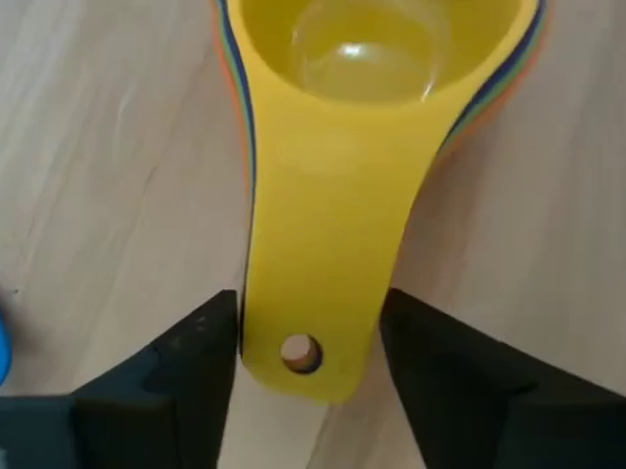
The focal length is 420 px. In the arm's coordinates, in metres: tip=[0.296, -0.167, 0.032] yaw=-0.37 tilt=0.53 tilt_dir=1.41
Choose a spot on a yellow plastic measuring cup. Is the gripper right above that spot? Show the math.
Yellow plastic measuring cup: pixel (365, 77)
Where the gripper would land: (305, 312)
Gap right in the image ≈ 0.018 m
Gap up in the image ≈ 0.064 m
Image right, in the arm's axes = (cos(yaw), sin(yaw)) = (cos(-0.37), sin(-0.37)) = (0.932, -0.362)
Image up, in the arm's axes = (-sin(yaw), cos(yaw)) = (0.362, 0.932)
Move = gap right × image right + gap up × image up = 0.018 × (0.932, -0.362) + 0.064 × (0.362, 0.932) = (0.040, 0.053) m
New position = tip + move = (0.296, -0.167) + (0.040, 0.053) = (0.336, -0.114) m
Distance to move = √(0.040² + 0.053²) = 0.066 m
Lined up (within 0.02 m)? 0.066 ≥ 0.02, so no
